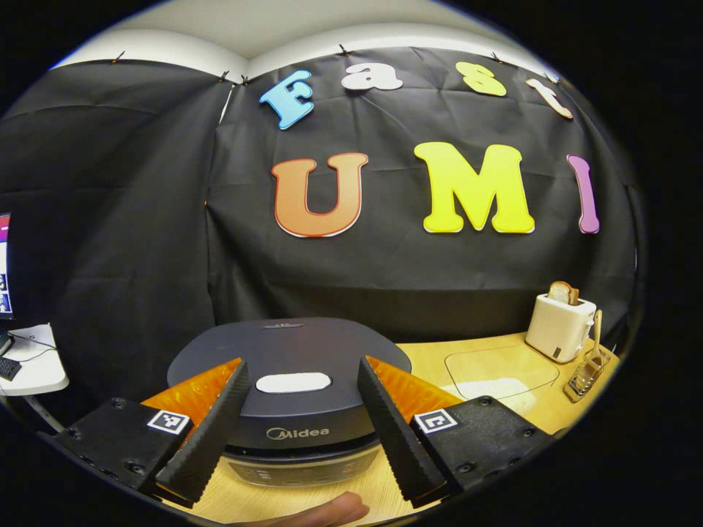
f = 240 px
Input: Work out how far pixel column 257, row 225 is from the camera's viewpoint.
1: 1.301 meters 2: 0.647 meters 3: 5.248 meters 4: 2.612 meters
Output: 2: 0.647 meters
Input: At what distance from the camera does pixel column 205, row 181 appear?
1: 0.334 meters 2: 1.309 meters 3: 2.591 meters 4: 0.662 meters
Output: 4: 0.662 meters
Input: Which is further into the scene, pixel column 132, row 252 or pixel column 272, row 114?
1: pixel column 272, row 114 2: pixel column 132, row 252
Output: 1: pixel column 272, row 114
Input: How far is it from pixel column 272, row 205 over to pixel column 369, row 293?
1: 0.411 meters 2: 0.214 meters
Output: 1: 0.411 meters
